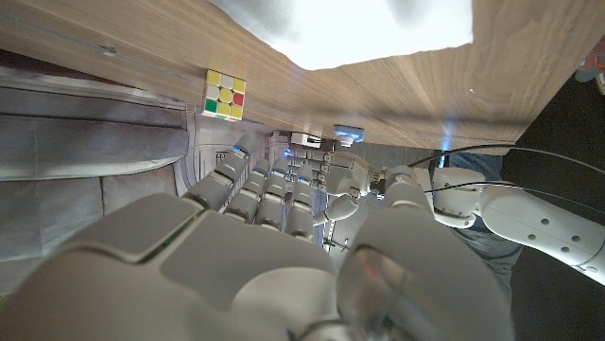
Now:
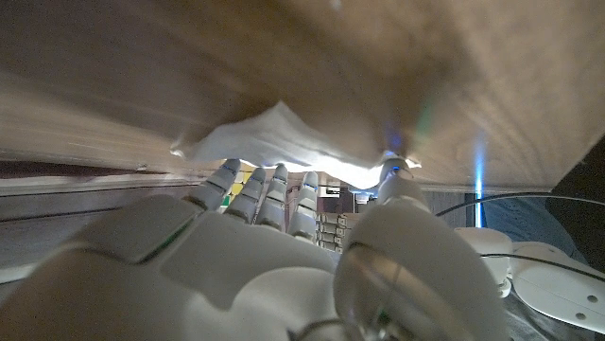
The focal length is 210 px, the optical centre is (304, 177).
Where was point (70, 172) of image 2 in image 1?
[8, 63]
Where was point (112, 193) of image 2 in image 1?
[67, 99]
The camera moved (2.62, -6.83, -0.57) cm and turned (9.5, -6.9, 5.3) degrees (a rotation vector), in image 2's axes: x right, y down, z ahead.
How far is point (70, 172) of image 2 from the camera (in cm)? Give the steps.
In image 1: (8, 63)
Lens distortion: small, but non-square pixels can throw off triangulation
Estimated depth: about 51.0 cm
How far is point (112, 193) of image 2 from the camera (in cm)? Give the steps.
In image 1: (67, 99)
Lens distortion: small, but non-square pixels can throw off triangulation
Estimated depth: about 55.6 cm
